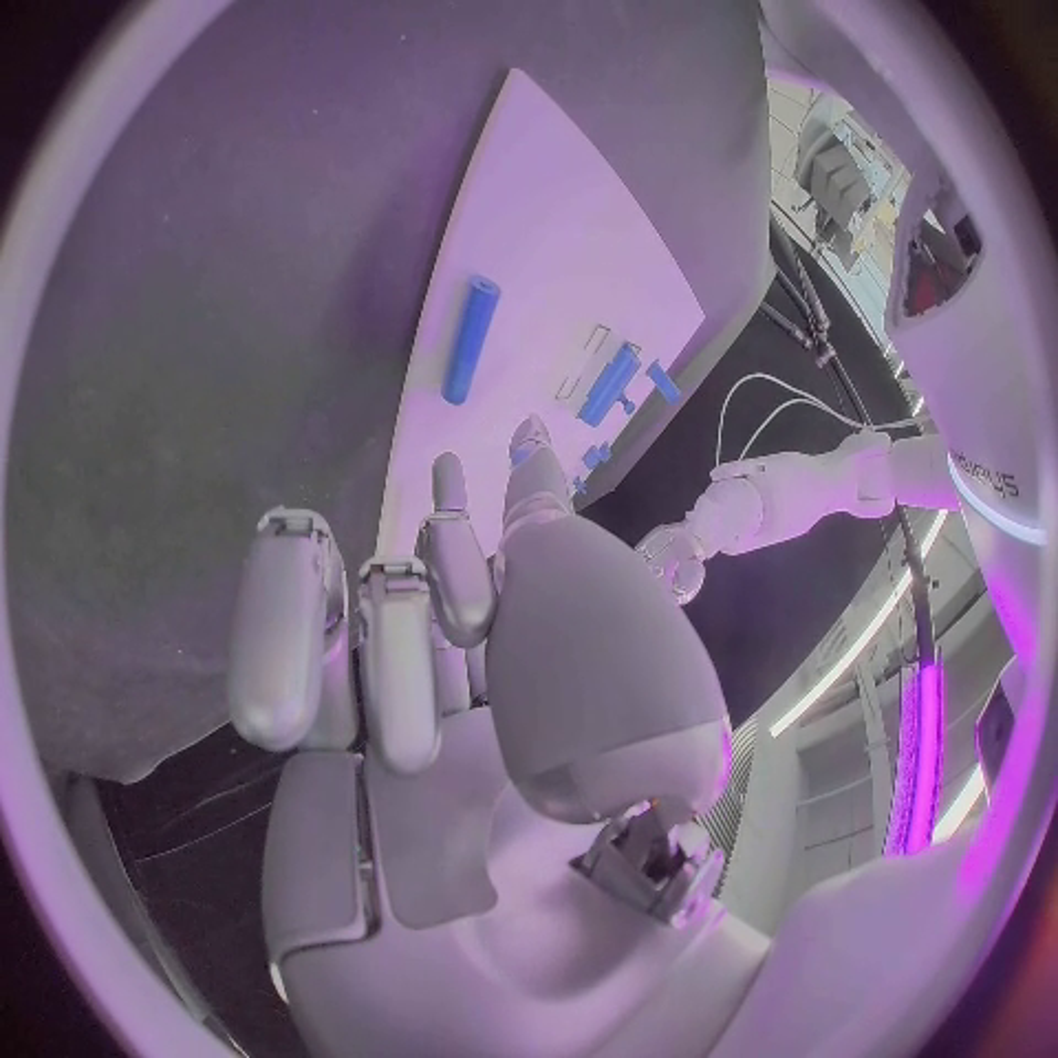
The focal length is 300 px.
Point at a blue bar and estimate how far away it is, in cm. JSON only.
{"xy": [483, 296], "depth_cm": 10.3}
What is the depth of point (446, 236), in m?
0.09
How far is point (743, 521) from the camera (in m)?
0.35
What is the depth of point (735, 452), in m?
0.65
